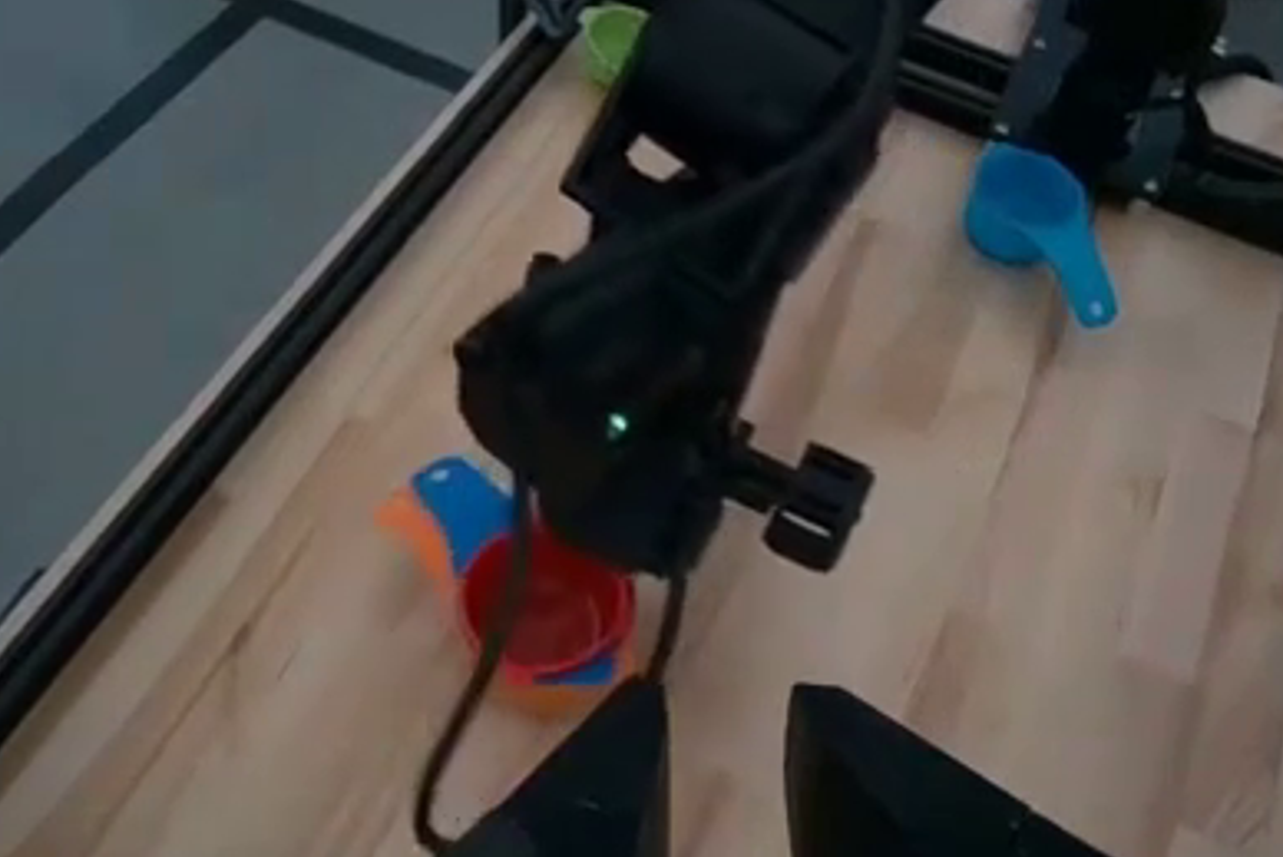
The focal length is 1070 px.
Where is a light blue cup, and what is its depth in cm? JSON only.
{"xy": [1023, 220], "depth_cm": 68.1}
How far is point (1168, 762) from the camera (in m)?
0.551
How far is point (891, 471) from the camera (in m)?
0.621
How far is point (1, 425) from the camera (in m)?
1.558
